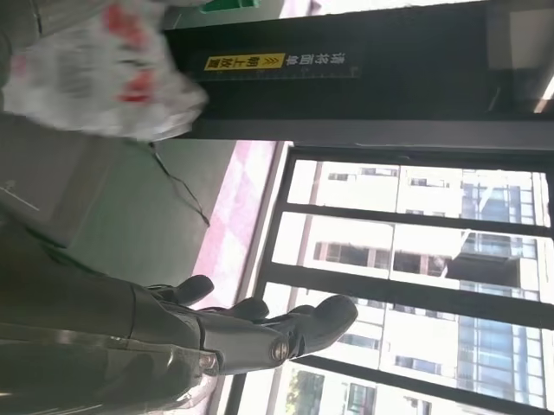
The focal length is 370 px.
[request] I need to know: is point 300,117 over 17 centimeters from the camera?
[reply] Yes
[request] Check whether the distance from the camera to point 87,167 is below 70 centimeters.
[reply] Yes
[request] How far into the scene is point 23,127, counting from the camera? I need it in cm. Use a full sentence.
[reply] Point 23,127 is at a depth of 33.8 centimeters.
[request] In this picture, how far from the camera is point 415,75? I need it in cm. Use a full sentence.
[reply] The depth of point 415,75 is 33.7 centimeters.
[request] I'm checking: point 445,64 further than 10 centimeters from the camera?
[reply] Yes
